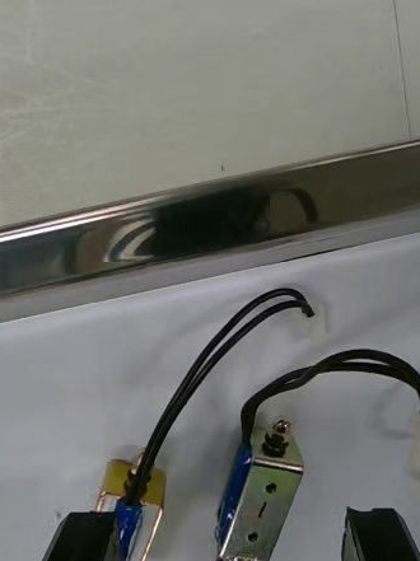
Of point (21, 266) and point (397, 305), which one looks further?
point (397, 305)

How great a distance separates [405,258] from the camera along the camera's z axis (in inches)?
4.84

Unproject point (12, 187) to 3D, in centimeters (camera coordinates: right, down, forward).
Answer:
(-4.5, -2.1, 11.6)

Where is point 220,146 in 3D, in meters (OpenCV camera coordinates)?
(0.003, -0.031, 0.116)

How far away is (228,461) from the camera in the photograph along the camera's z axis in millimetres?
134

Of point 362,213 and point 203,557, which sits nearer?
point 362,213

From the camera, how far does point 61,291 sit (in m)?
0.092

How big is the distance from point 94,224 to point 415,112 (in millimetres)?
80

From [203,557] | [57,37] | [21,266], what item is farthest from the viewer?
[203,557]

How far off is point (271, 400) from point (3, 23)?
0.106 metres

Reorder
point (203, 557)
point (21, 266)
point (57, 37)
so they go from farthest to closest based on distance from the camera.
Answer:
point (203, 557)
point (57, 37)
point (21, 266)

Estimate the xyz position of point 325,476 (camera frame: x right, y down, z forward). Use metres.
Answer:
(0.032, 0.055, 0.137)

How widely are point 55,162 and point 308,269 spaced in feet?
0.210

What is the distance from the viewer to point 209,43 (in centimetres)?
11.0

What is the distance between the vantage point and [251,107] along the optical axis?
11.4cm

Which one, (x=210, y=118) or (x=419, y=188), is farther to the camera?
(x=210, y=118)

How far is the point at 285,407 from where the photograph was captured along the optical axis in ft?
0.429

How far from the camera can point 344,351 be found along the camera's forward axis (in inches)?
5.03

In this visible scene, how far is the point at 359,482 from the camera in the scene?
0.451 feet

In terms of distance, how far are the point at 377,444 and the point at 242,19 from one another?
0.369ft

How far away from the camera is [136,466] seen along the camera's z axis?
129 millimetres

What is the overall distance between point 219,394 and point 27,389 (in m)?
0.048

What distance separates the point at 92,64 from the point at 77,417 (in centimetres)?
8.4
